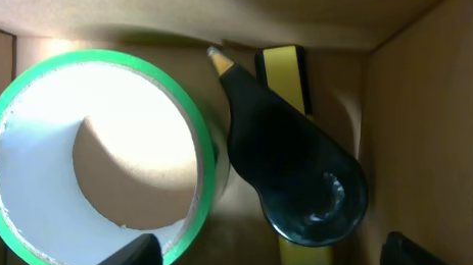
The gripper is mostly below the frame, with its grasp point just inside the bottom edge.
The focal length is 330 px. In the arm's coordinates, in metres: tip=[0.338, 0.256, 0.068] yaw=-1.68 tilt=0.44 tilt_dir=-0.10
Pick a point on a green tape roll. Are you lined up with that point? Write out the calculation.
Green tape roll: at (25, 123)
Spot straight below the gripper: (269, 225)
Offset right in the picture: about -0.101 m
Offset up in the picture: about 0.041 m
Picture right, in the arm's axes = (cos(yaw), sin(yaw)) = (cos(-1.68), sin(-1.68)) = (-0.109, -0.994)
Picture up, in the arm's axes = (-sin(yaw), cos(yaw)) = (0.994, -0.109)
Move = offset right * picture right + offset up * picture up = -0.101 * (-0.109, -0.994) + 0.041 * (0.994, -0.109) = (0.052, 0.096) m
Target = tip + move = (0.338, 0.256) + (0.052, 0.096) = (0.390, 0.352) m
Length of the move = sqrt(0.052^2 + 0.096^2) = 0.109 m
Lined up (within 0.02 m)? 0.109 >= 0.02, so no
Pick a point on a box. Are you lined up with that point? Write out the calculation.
Box: at (399, 21)
Spot straight below the gripper: (269, 225)
Offset right in the picture: about 0.045 m
Offset up in the picture: about 0.076 m
Picture right, in the arm's axes = (cos(yaw), sin(yaw)) = (cos(-1.68), sin(-1.68)) = (-0.109, -0.994)
Picture up, in the arm's axes = (-sin(yaw), cos(yaw)) = (0.994, -0.109)
Move = offset right * picture right + offset up * picture up = 0.045 * (-0.109, -0.994) + 0.076 * (0.994, -0.109) = (0.071, -0.053) m
Target = tip + move = (0.338, 0.256) + (0.071, -0.053) = (0.409, 0.203) m
Length of the move = sqrt(0.071^2 + (-0.053)^2) = 0.089 m
Lined up (within 0.02 m)? 0.089 >= 0.02, so no
